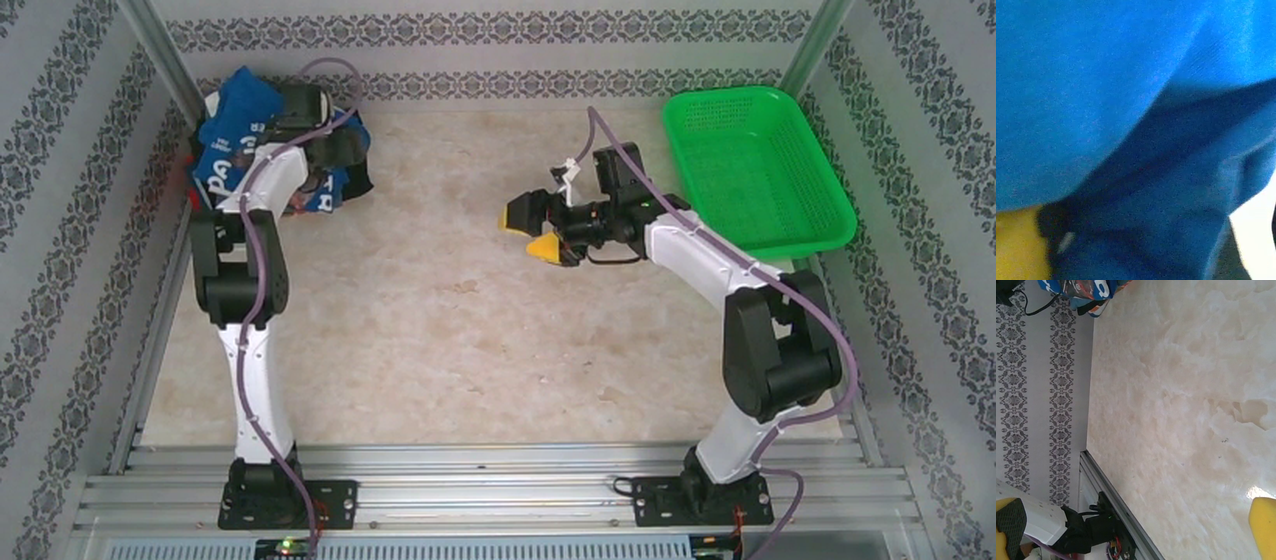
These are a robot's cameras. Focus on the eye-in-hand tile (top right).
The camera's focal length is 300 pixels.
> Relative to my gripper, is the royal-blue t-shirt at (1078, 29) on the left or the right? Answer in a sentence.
Aligning the TCP with the royal-blue t-shirt at (1078, 29) requires a shift to the left.
